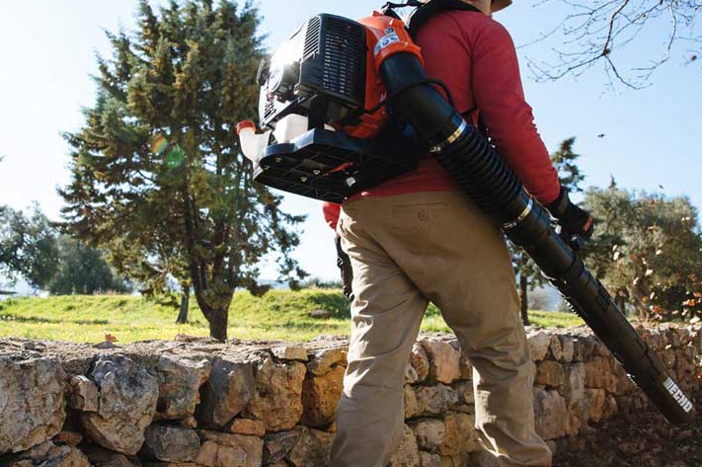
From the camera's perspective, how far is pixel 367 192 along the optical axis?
2.51m

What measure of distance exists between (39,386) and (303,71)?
136 centimetres

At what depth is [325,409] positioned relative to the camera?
3.07 m

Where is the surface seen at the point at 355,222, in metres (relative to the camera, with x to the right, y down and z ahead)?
(0.02, -0.04, 2.58)

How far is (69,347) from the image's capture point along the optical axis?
288cm

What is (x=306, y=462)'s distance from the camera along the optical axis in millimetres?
2959

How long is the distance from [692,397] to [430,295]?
214 inches

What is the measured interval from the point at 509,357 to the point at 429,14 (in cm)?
140

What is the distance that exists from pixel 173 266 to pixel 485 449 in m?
14.8

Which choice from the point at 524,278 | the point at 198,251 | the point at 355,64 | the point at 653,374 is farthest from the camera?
the point at 524,278

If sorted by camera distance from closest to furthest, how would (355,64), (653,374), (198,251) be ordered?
(355,64), (653,374), (198,251)

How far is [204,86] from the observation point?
15.7 m

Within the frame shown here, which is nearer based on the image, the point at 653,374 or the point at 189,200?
the point at 653,374

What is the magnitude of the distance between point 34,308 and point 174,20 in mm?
16940

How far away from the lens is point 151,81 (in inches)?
604

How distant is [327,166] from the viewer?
2.37 m

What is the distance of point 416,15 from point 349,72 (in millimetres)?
489

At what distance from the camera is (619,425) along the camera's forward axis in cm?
554

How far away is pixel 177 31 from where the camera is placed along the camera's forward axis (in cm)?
1622

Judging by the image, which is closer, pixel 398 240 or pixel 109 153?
pixel 398 240

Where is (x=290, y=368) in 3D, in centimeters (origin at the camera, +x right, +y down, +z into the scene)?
(-27, 62, 295)

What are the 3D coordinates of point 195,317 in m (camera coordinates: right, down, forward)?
(-5.83, 3.14, 24.25)

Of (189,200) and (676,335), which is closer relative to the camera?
(676,335)
